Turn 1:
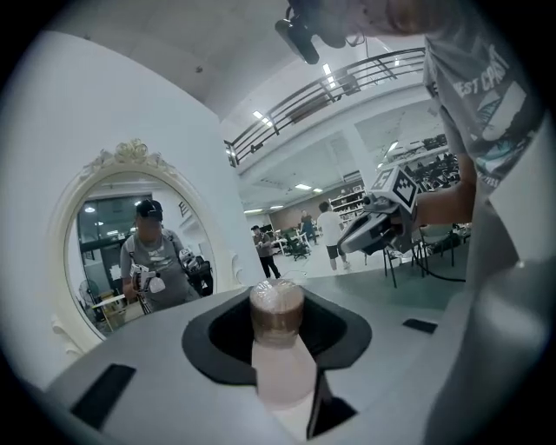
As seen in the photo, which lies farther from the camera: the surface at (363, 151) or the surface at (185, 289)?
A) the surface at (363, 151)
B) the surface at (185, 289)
A) the surface at (363, 151)
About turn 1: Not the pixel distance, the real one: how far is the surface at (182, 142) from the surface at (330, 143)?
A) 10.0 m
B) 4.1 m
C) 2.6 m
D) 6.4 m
C) 2.6 m
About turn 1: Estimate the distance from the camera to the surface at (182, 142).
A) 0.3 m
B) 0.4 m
B) 0.4 m
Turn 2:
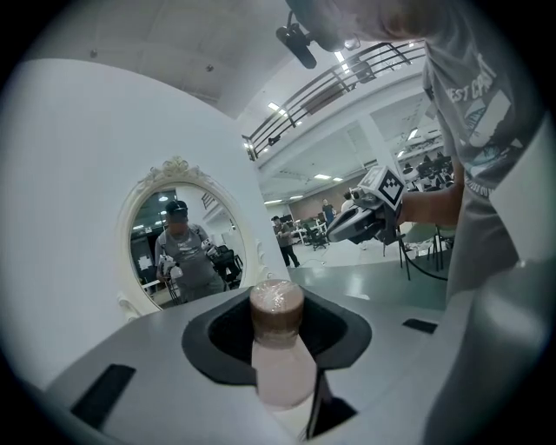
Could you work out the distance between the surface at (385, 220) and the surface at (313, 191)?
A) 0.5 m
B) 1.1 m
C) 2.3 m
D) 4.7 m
D) 4.7 m
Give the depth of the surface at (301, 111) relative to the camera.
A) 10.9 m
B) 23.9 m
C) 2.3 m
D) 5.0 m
C) 2.3 m
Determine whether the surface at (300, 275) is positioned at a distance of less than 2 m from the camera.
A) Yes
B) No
B) No
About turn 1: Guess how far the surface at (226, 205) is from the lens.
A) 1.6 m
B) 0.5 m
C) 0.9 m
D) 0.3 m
B) 0.5 m
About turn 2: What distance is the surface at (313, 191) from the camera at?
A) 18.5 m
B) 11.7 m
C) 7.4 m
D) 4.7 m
D) 4.7 m
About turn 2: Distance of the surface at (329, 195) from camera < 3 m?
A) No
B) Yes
A) No
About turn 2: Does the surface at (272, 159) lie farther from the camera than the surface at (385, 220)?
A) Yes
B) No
A) Yes
